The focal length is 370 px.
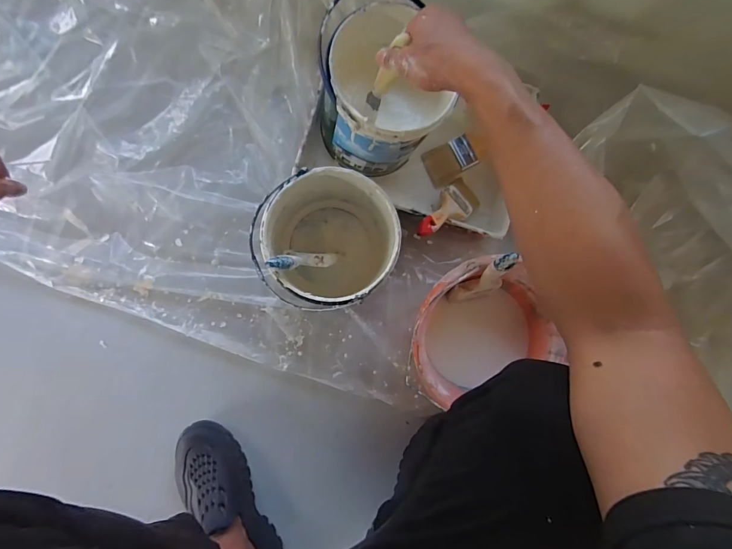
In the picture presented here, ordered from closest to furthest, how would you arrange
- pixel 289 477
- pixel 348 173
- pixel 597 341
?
1. pixel 597 341
2. pixel 348 173
3. pixel 289 477

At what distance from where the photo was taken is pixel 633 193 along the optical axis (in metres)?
0.700

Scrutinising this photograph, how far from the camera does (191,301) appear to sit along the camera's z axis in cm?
65.0

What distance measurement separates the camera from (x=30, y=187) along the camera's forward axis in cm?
62.0

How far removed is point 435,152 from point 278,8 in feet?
1.254

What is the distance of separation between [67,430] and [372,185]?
0.670 metres

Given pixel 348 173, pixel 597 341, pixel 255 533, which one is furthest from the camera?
pixel 255 533

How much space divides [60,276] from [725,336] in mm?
1101

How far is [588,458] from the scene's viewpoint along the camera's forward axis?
246 millimetres

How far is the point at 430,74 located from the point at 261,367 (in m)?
0.518

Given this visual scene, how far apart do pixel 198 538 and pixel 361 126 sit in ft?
1.834

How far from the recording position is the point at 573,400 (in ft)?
0.876

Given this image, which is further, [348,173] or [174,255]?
[174,255]

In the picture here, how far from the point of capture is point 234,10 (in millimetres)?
672

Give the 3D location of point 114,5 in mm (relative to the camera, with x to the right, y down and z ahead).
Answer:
(-455, -485, 649)

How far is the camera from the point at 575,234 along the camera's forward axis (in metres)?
0.278

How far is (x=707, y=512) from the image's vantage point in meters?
0.197

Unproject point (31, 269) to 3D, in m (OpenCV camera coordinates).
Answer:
(-0.577, -0.009, 0.620)

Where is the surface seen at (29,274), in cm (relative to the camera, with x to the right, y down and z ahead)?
(-56.9, 0.0, 60.9)

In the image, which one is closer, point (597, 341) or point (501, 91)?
point (597, 341)

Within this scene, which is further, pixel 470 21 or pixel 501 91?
pixel 470 21

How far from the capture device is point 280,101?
67.7cm

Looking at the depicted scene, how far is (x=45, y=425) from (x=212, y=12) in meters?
0.775
